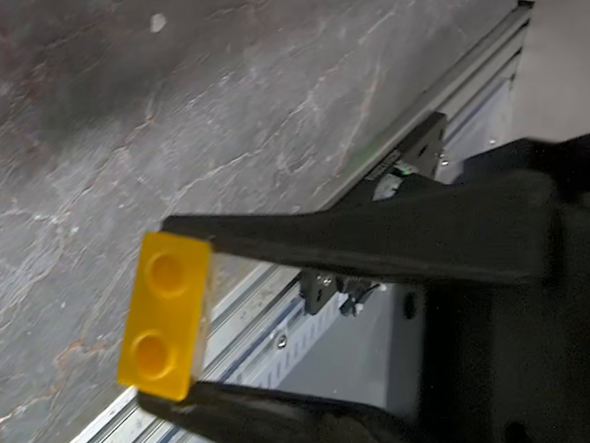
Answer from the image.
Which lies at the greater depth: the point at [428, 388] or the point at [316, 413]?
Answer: point at [428, 388]
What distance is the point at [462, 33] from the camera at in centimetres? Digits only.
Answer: 46.7
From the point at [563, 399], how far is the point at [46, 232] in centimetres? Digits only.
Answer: 14.7
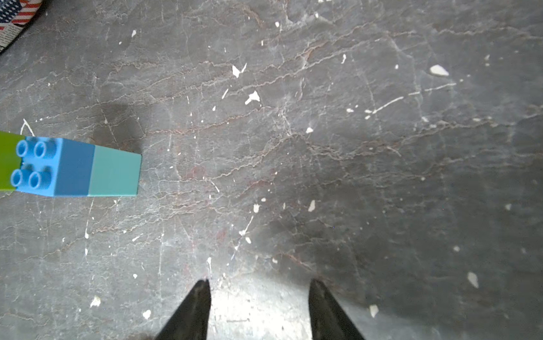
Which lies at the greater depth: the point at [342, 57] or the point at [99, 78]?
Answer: point at [99, 78]
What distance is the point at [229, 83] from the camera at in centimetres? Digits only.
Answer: 15.8
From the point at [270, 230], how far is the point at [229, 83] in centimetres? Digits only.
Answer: 10.2
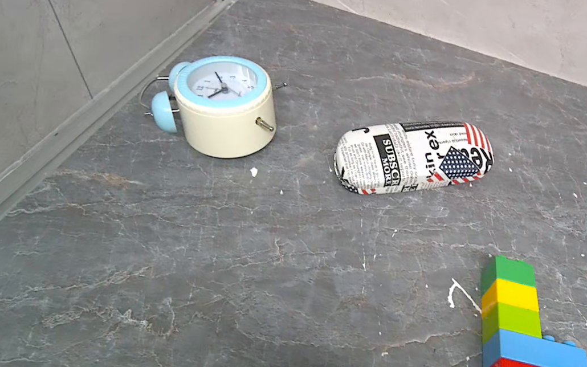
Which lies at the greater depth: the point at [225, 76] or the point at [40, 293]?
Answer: point at [225, 76]
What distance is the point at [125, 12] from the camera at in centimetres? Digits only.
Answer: 50.1
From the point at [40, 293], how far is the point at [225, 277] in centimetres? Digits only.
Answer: 11.8
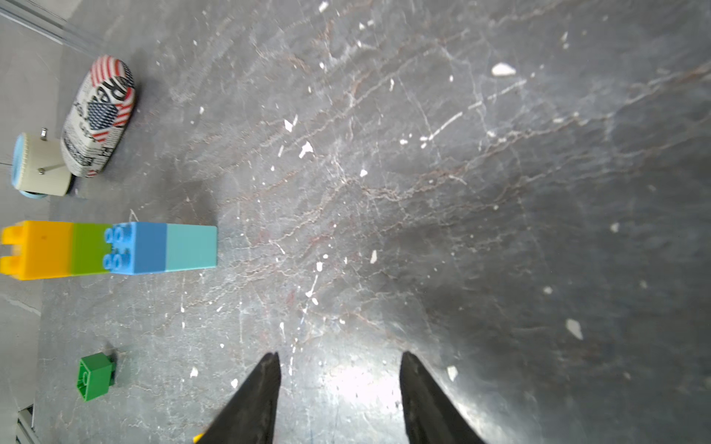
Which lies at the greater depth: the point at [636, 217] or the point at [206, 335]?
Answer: point at [206, 335]
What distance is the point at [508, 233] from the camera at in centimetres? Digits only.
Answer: 10.8
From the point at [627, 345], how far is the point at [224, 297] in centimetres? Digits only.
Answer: 22.3
